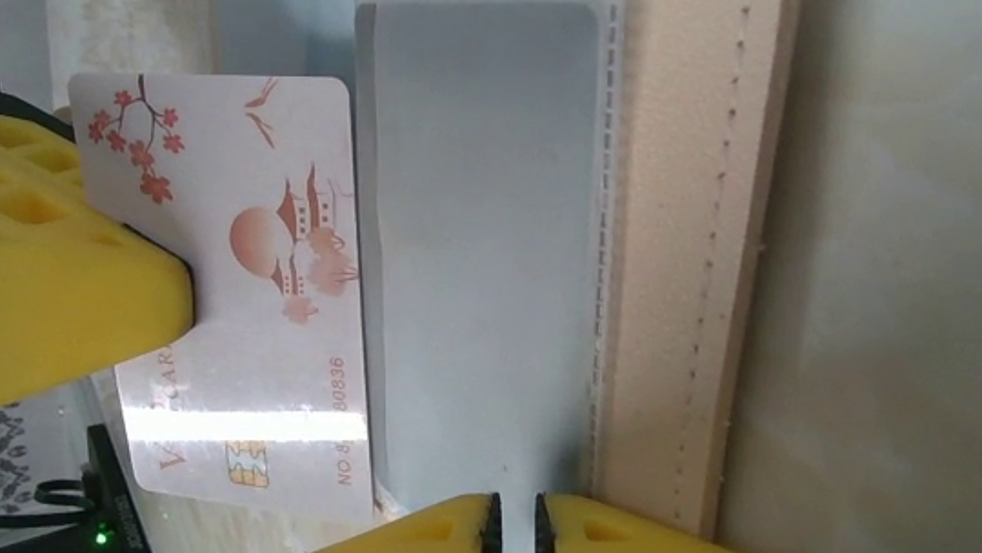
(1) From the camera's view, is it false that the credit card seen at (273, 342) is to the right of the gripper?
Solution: yes
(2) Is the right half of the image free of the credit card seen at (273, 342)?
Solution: yes
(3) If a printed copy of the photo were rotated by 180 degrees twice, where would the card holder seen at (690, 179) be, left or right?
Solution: right
